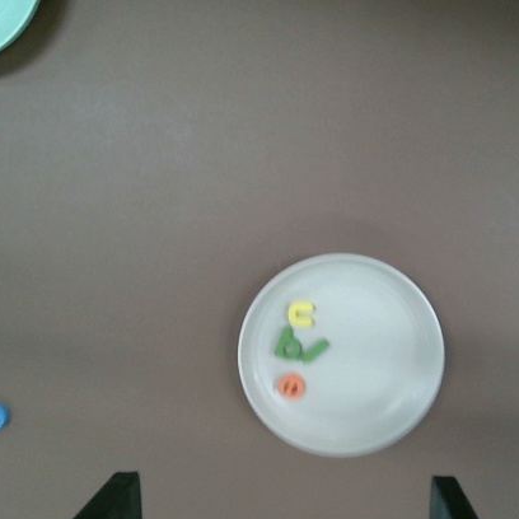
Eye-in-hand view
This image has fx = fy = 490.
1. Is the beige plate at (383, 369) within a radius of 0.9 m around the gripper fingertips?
yes
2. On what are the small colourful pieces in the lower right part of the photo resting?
The small colourful pieces are resting on a round white plate.
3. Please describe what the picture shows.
The picture shows a plain brownish surface viewed from above, with a pale round plate holding a few small yellow, green and orange pieces, parts of a mint-green object and a blue object at the left edge, and two dark gripper fingers at the bottom.
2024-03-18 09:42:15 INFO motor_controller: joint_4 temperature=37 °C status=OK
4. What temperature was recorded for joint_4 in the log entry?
The temperature recorded for joint_4 was 37 °C.
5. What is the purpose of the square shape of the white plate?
The white plate is round, not square.
